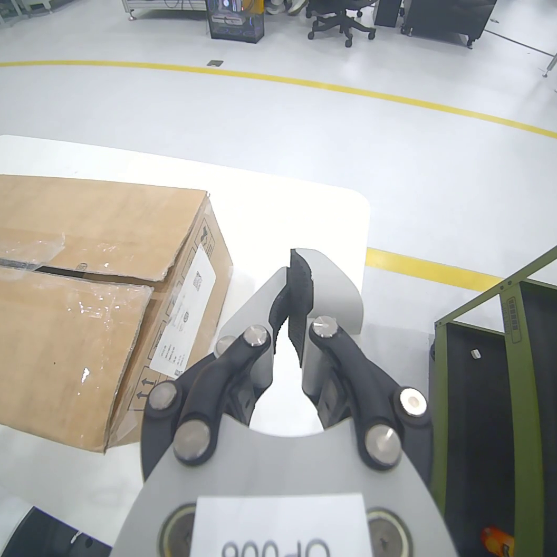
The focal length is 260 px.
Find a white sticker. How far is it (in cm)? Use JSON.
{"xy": [177, 339], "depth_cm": 25.2}
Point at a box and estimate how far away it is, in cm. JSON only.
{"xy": [95, 289], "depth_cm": 21.2}
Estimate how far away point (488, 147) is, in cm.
157.8
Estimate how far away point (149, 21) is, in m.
2.49
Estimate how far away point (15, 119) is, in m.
1.68
